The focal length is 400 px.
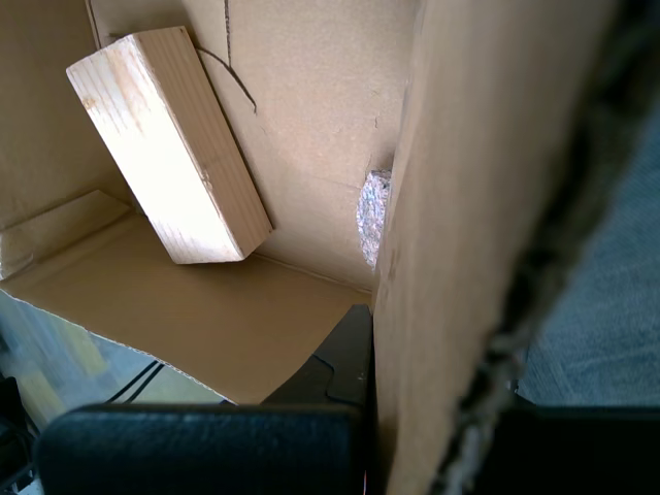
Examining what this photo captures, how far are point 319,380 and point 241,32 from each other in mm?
172

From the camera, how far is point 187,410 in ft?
0.112

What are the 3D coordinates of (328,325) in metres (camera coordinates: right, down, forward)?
(-0.004, 0.041, 0.215)

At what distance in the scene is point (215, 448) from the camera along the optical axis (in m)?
0.035

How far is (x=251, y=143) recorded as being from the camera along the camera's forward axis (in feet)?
0.696

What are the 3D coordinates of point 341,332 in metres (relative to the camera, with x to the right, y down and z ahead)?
(0.001, 0.018, 0.085)

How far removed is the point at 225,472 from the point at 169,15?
219mm

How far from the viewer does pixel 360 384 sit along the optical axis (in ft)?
0.209

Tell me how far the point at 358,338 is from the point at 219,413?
5.0cm

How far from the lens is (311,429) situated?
0.034 m

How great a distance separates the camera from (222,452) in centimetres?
3.5

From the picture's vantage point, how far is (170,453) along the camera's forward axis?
35 millimetres

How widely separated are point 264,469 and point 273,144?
0.188 m

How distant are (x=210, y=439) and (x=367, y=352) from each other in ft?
0.149

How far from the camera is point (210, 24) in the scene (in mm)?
186

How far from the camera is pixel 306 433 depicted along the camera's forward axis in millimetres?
34

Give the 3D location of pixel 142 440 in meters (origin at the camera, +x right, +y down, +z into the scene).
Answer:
(-0.017, 0.017, 0.034)

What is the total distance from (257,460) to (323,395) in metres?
0.025
